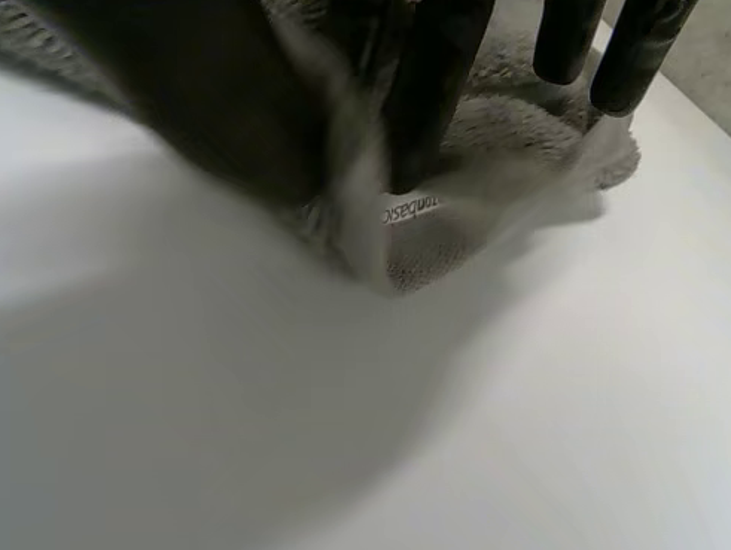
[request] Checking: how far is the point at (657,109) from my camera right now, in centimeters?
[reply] 46.7 centimeters
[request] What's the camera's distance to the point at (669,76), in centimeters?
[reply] 56.5 centimeters
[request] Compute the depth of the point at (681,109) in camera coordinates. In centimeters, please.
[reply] 51.1 centimeters
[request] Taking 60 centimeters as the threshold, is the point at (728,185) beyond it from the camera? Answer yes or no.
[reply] No
